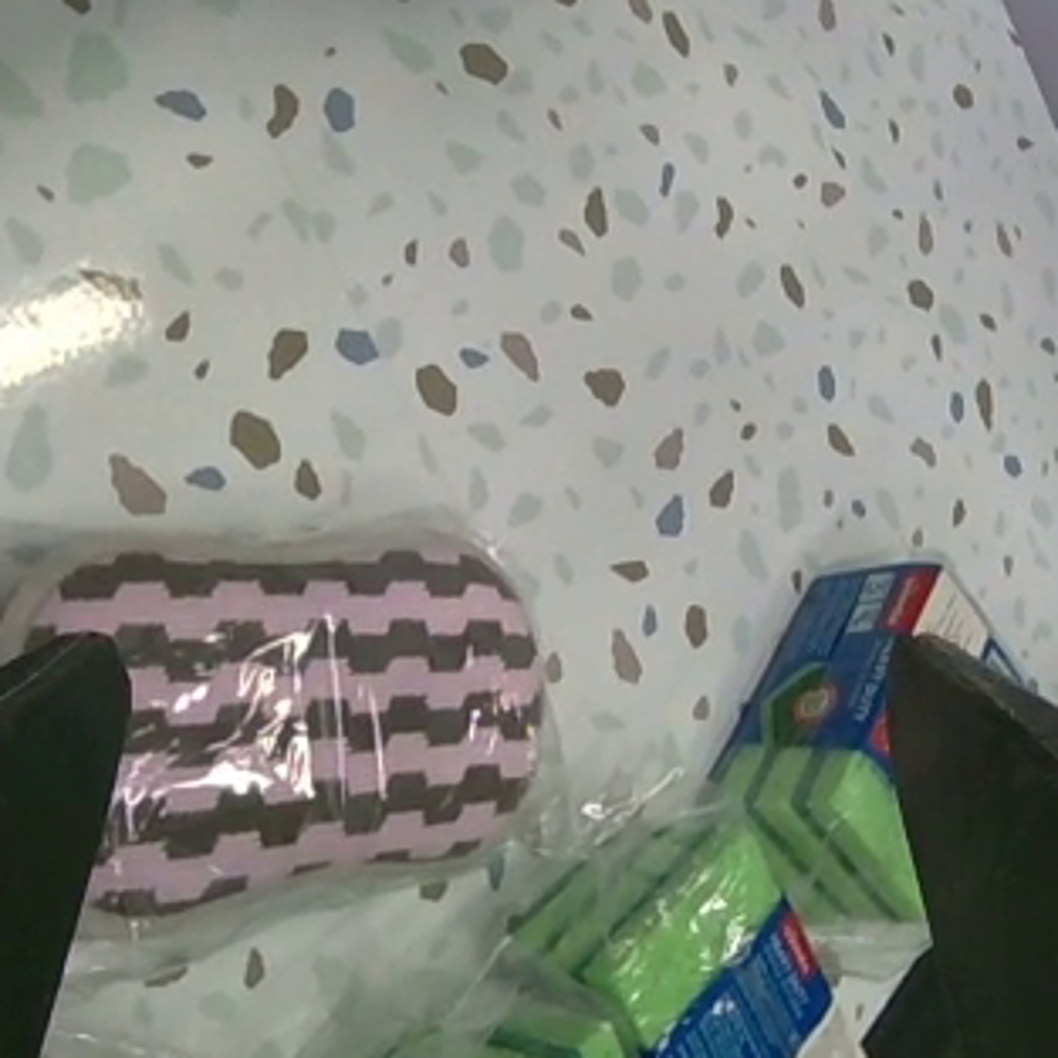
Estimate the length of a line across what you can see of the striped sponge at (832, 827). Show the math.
Physical size ≈ 7.0 cm
Edge pixels: (786, 748), (888, 920)
Size in pixels = √((888 − 786)² + (920 − 748)²) = 200 px
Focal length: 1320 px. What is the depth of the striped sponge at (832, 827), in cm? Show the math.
Distance from the camera = focal length × physical size / size in pixels = 1320 × 7.0 / 200 = 46.2 cm
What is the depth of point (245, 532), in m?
0.389
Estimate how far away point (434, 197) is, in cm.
45.9
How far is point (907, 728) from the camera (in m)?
0.138
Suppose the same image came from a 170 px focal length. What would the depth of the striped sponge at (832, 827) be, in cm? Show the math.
Distance from the camera = focal length × physical size / size in pixels = 170 × 7.0 / 200 = 6.0 cm
